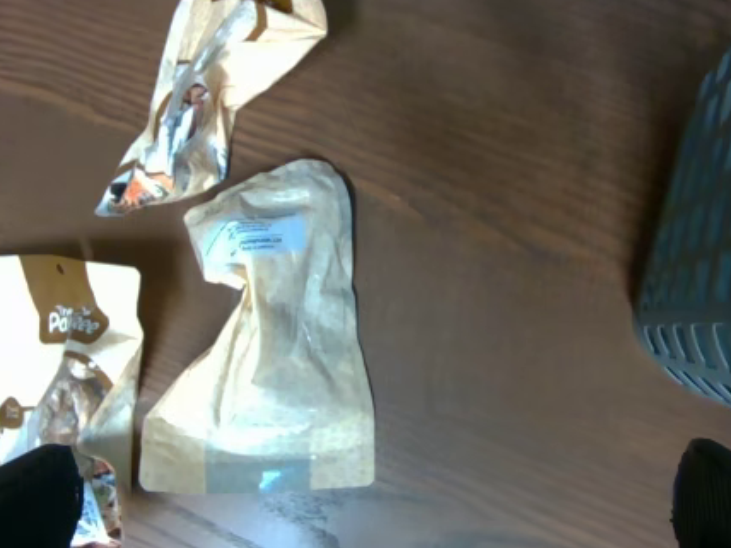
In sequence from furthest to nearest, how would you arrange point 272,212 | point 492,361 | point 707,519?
point 492,361 → point 272,212 → point 707,519

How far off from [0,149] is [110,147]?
8.8 centimetres

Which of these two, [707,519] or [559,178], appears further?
[559,178]

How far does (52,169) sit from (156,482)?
0.250m

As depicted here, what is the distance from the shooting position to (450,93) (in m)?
0.408

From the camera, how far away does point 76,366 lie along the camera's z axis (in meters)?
0.352

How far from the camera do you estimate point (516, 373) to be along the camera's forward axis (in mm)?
385

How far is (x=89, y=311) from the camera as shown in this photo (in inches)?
14.70

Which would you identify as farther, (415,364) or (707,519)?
(415,364)

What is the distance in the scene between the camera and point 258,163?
407 millimetres

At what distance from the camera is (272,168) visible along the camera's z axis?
0.406 meters

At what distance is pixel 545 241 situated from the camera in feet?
1.294

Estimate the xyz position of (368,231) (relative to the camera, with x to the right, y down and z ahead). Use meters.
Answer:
(0.001, -0.031, 0.399)

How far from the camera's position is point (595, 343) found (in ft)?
1.265

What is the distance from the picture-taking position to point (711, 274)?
0.267m

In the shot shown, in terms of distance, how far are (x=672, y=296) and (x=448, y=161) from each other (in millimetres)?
171

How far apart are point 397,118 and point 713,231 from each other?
217mm

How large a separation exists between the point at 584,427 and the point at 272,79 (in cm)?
32.2

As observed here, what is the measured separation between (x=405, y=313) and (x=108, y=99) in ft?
0.909

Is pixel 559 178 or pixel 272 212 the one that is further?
pixel 559 178

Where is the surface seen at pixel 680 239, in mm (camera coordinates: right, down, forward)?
(181, -20, 325)

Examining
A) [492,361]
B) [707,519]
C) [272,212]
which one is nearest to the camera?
[707,519]

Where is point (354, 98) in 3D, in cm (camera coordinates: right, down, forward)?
(-0.9, -13.0, 41.0)
